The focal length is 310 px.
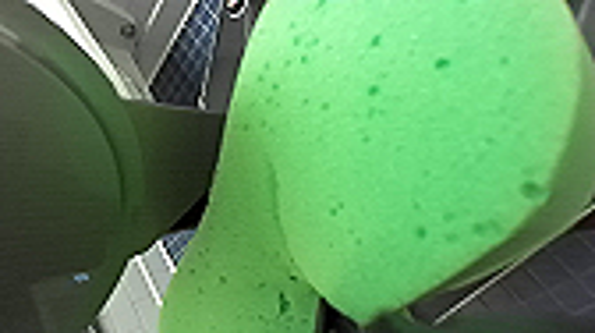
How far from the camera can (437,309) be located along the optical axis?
1.303 feet

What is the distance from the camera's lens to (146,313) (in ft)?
3.20

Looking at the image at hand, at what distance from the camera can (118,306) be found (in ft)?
3.12

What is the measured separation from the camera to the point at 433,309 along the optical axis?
39.8 cm

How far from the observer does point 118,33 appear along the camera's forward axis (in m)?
0.97

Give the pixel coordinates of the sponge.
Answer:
[398, 132]
